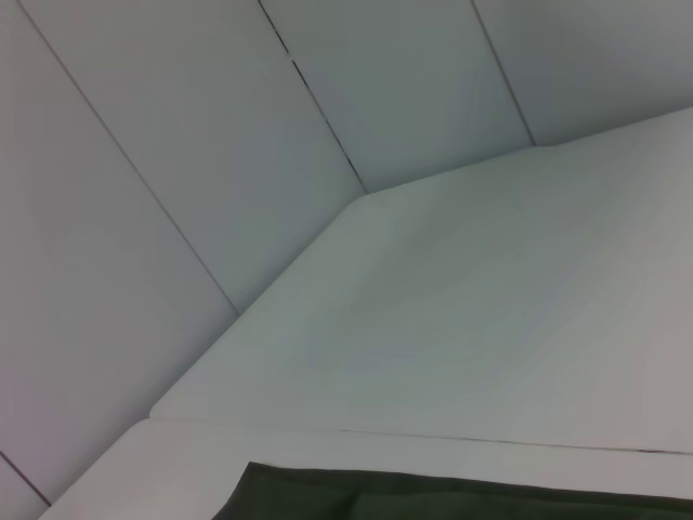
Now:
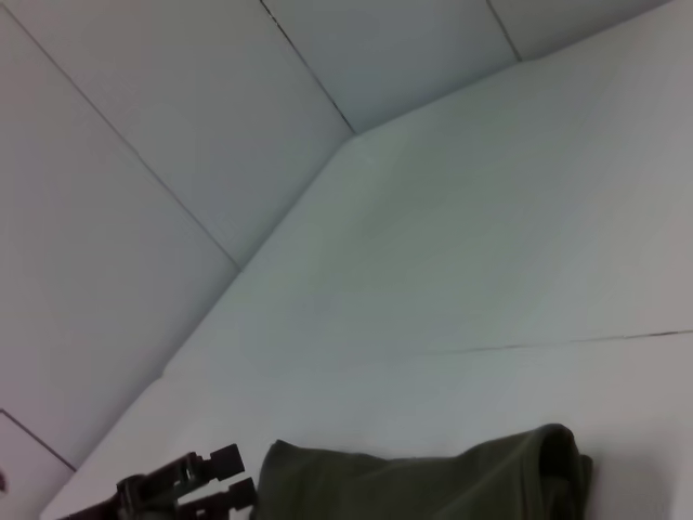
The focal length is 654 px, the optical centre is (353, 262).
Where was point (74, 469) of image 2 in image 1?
[48, 503]
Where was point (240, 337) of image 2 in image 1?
[232, 387]
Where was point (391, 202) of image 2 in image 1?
[395, 267]
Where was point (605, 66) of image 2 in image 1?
[617, 163]
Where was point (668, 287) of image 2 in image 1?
[664, 403]
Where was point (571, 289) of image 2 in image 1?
[568, 390]
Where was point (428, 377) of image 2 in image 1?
[418, 461]
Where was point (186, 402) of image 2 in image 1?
[170, 448]
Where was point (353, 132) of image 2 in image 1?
[365, 190]
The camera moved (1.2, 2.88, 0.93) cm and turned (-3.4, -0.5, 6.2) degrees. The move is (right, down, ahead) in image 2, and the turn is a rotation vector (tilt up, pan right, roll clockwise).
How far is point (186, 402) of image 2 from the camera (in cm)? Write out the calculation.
Same point in image 1: (170, 448)
Lens distortion: small
Without the rotation = (170, 448) rotated by (3.4, 0.5, -6.2) degrees = (198, 424)
Shift in y = 424 - 402 = 22 px
Pixels from centre = 424 - 262 = 162 px
Depth = (focal length * move down - pixels from centre * move ahead) / shift = (654 * 2.88 - 162 * 0.93) / 22 = (1883.52 - 150.66) / 22 = 1732.86 / 22 = 78.8 cm
